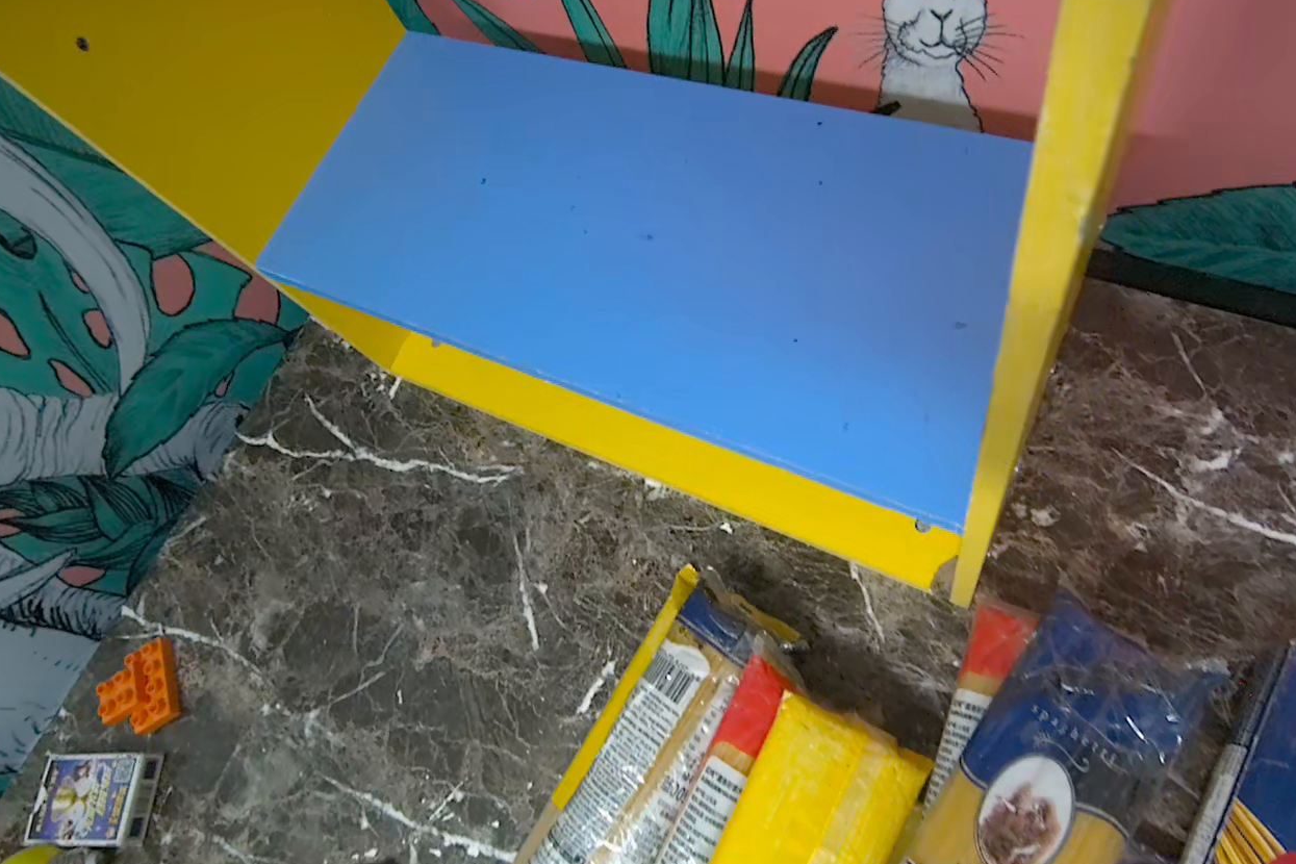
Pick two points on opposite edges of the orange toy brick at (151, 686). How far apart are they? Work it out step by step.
Actual size ≈ 6.5 cm
Opposite edges: (146, 644), (158, 729)
Apparent size = sqrt((158 - 146)^2 + (729 - 644)^2) = 86 px
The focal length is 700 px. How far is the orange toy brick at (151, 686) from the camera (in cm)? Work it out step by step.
Depth = focal length * actual size / apparent size = 700 * 6.5 / 86 = 52.9 cm
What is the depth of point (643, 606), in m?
0.491
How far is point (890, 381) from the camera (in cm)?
34.4
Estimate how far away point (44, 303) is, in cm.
52.9
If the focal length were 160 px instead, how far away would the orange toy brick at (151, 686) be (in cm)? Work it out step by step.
Depth = focal length * actual size / apparent size = 160 * 6.5 / 86 = 12.1 cm
